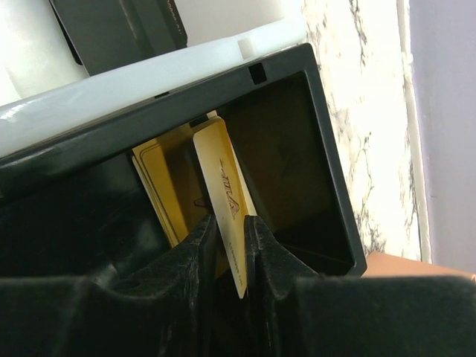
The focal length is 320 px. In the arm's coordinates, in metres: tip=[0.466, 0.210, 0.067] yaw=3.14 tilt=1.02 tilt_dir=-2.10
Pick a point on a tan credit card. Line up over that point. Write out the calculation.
Tan credit card: pixel (212, 141)
Spot straight below the gripper: (193, 212)
Error right in the picture ≈ 0.006 m
Error up in the picture ≈ 0.038 m
Picture right, in the arm's axes = (cos(yaw), sin(yaw)) = (cos(3.14), sin(3.14)) = (-1.000, 0.002)
Picture up, in the arm's axes = (-sin(yaw), cos(yaw)) = (-0.002, -1.000)
Move = error right × picture right + error up × picture up = 0.006 × (-1.000, 0.002) + 0.038 × (-0.002, -1.000) = (-0.006, -0.038) m
New position = tip + move = (0.466, 0.210) + (-0.006, -0.038) = (0.460, 0.172) m
Distance to move = √((-0.006)² + (-0.038)²) = 0.038 m
Lined up before the move (within 0.02 m)? 0.038 ≥ 0.02, so no
